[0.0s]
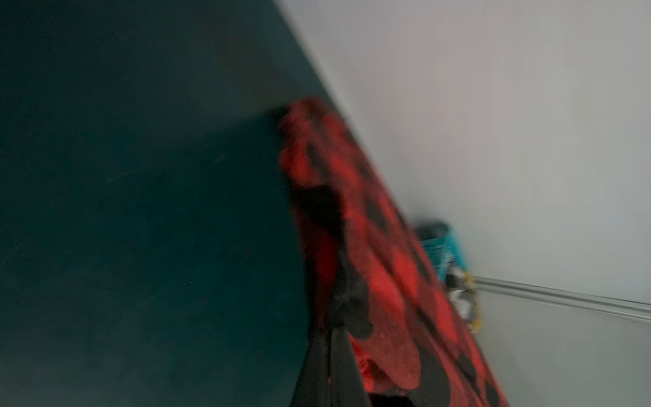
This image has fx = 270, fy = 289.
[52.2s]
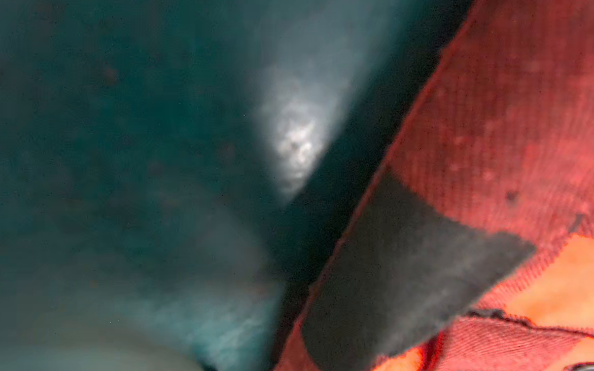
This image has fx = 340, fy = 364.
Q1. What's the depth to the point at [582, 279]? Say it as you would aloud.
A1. Three inches

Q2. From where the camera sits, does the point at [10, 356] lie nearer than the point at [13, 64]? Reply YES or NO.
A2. NO

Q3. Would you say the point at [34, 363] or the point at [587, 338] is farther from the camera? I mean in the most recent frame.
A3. The point at [587, 338]

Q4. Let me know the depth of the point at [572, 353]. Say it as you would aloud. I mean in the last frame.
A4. Four inches

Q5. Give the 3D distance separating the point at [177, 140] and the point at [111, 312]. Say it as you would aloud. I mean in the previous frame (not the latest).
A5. Six inches

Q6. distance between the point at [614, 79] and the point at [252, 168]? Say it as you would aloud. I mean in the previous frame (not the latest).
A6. Seventeen inches

